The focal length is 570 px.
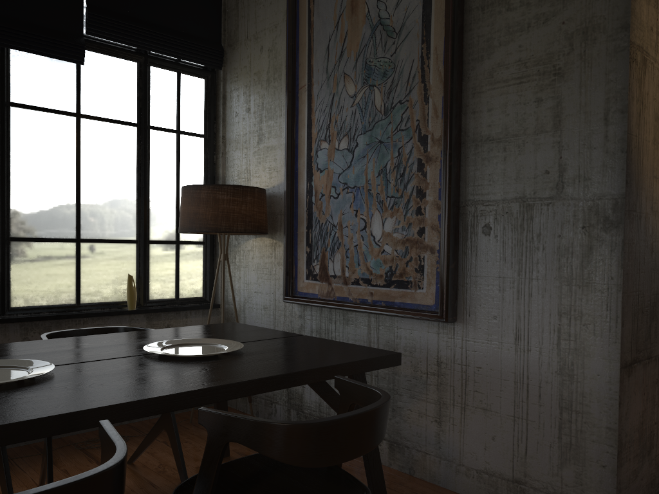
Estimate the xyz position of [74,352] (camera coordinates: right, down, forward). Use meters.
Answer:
(-1.33, 0.45, 2.98)

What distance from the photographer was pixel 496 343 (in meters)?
3.46

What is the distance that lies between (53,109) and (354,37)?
247cm

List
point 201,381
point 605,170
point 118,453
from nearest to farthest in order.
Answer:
point 118,453
point 201,381
point 605,170

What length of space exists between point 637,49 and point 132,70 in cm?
397

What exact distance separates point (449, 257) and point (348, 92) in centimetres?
155

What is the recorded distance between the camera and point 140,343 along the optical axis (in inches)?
129

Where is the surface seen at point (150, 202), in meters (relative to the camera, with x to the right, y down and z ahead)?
(-1.62, -0.57, 5.19)

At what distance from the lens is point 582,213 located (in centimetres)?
308

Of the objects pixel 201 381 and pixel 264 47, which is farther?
pixel 264 47

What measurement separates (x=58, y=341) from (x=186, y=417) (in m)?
2.14

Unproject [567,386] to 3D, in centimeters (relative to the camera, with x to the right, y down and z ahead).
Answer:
(132, 67, 315)

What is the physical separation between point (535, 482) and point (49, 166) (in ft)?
13.8

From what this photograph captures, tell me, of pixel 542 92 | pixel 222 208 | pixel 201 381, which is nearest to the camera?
pixel 201 381

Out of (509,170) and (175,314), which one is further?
(175,314)

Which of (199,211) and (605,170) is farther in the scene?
(199,211)

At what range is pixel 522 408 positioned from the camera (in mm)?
3346

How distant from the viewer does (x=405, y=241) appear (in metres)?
3.89

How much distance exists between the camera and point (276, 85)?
16.4 feet

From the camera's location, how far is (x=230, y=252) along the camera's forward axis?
553 centimetres

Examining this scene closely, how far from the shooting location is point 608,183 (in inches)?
117

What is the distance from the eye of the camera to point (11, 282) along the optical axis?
4421 millimetres

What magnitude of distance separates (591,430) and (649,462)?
0.59 meters
